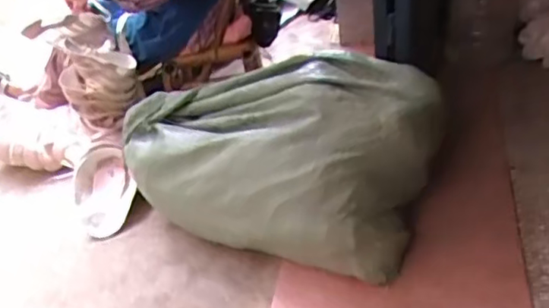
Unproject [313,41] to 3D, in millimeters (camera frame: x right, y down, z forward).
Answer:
(166, -474, 2484)

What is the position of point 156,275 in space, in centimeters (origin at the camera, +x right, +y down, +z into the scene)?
(-27.0, 28.0, 136.9)

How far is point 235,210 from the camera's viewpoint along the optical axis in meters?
1.207

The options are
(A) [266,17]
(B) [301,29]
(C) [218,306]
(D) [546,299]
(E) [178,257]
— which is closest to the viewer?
(D) [546,299]

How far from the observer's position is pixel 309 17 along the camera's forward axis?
2617 millimetres

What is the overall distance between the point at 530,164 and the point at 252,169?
71.2 cm

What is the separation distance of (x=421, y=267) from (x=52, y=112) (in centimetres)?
120.8

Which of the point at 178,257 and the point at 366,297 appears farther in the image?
the point at 178,257

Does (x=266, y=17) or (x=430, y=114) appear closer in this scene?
(x=430, y=114)

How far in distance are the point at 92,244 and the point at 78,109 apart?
1.260 feet

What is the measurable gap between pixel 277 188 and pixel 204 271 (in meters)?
0.329

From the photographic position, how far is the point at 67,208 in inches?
63.99

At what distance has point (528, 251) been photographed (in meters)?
1.229

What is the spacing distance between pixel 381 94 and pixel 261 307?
0.506 metres

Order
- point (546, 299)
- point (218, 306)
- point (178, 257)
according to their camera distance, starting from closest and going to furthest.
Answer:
1. point (546, 299)
2. point (218, 306)
3. point (178, 257)

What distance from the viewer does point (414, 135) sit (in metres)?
1.252

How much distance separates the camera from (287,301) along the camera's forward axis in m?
1.210

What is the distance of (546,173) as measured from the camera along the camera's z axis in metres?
1.421

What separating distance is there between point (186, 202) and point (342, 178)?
1.283 feet

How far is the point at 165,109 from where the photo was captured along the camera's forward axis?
1429 millimetres

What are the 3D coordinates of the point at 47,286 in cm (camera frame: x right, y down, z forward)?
(-54.1, 31.6, 142.8)

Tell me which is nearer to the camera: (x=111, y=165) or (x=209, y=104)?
(x=209, y=104)

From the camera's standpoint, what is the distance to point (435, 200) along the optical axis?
145.6 cm
